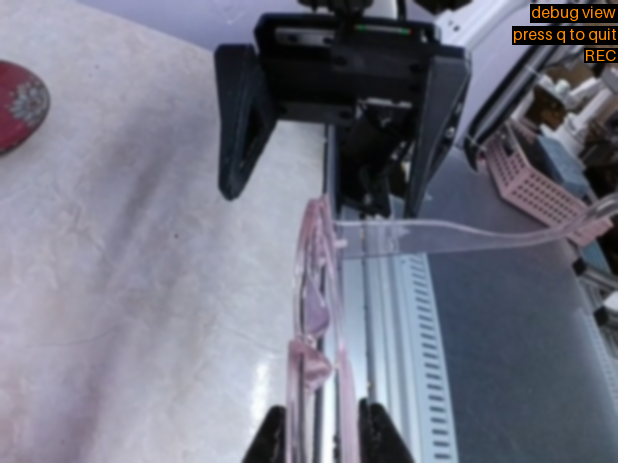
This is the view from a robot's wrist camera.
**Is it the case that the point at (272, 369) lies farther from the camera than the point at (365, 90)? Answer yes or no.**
yes

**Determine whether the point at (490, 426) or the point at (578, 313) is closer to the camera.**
the point at (490, 426)

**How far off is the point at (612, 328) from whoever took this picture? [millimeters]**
575 mm

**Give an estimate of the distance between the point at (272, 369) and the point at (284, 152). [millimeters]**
268 mm

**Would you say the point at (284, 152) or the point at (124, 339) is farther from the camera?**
the point at (284, 152)

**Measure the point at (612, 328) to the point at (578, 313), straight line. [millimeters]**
103 mm

